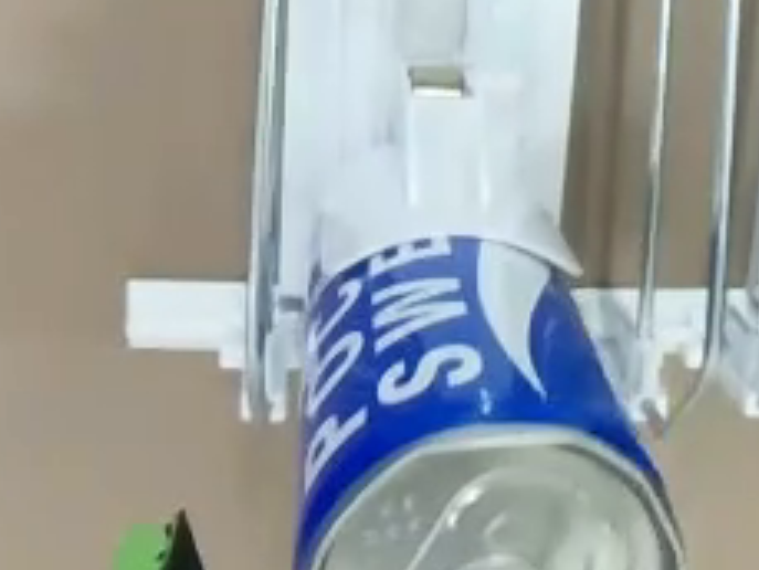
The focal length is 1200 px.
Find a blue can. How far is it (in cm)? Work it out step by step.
Position in the image: (488, 555)
Opposite edges: (303, 495), (664, 495)
Apparent span = 664 - 303 = 361 px
Real span ≈ 4.6 cm
Distance from the camera = focal length × real span / apparent span = 1200 × 4.6 / 361 = 15.3 cm
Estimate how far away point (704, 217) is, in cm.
29.0
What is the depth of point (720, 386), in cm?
30.9
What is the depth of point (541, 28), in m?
0.269
